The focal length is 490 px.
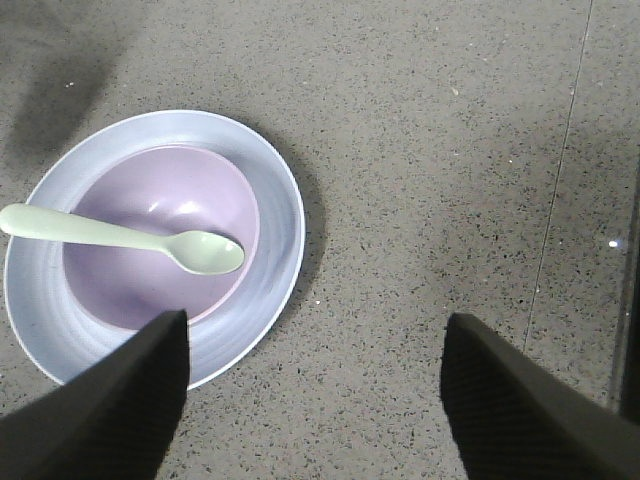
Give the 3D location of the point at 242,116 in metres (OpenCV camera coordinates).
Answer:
(-0.069, -0.095, 0.437)

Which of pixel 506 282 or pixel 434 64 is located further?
pixel 434 64

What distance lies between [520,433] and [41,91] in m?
0.53

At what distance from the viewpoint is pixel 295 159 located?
1.356ft

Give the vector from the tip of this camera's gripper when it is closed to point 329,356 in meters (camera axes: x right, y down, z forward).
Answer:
(0.006, 0.062, 0.223)

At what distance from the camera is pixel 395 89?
17.03 inches

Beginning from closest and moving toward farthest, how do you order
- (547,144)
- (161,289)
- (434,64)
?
(161,289), (547,144), (434,64)

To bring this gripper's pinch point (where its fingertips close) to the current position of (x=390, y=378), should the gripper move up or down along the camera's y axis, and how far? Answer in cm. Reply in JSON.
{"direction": "down", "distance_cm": 7.4}

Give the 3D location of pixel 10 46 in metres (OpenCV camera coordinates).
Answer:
(-0.323, -0.185, 0.516)

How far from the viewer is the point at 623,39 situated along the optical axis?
1.409ft

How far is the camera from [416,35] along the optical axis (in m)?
0.46

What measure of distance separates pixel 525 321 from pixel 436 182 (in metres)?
0.12

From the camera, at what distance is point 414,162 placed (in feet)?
1.31

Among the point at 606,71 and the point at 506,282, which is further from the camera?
the point at 606,71

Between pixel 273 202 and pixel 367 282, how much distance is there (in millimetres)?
94

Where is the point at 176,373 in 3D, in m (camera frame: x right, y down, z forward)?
(-0.032, 0.033, 0.108)

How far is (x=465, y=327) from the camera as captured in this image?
0.354 ft

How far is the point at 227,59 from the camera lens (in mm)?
468

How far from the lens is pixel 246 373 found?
1.134ft

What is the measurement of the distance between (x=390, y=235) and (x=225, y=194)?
5.05 inches

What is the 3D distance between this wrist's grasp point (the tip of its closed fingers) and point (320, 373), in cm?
23.1

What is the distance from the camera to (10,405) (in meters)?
0.36

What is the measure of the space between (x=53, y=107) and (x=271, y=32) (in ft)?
0.72

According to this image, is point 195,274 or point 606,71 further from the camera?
point 606,71

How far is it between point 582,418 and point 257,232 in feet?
0.84

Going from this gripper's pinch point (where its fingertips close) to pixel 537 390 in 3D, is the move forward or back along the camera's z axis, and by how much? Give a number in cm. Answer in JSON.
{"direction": "back", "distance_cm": 3.7}

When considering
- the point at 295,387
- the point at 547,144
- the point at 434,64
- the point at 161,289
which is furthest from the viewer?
the point at 434,64
